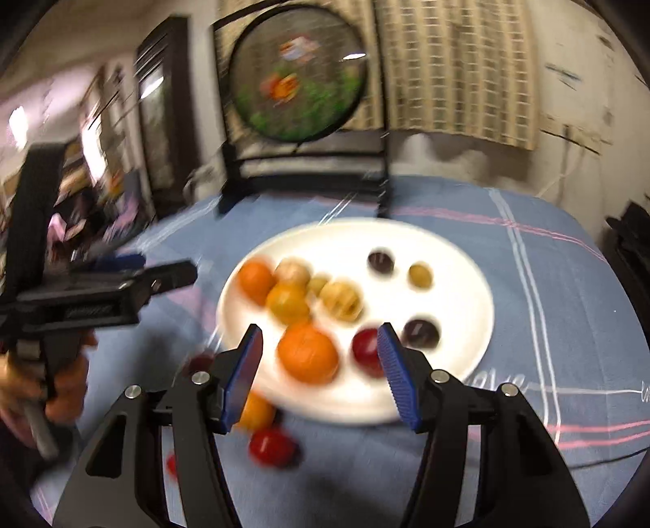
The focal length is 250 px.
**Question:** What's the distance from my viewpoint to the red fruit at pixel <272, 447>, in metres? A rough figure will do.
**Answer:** Around 0.12 m.

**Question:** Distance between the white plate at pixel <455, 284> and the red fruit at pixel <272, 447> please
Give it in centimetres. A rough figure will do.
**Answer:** Around 22 cm.

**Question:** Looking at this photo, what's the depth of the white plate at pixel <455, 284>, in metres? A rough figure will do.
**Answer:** Depth: 0.23 m.

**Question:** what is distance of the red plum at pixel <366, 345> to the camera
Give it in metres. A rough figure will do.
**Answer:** Depth: 0.16 m.

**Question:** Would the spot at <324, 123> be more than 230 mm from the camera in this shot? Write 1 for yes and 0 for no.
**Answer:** 1

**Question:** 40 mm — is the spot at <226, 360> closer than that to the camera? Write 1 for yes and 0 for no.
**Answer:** 0

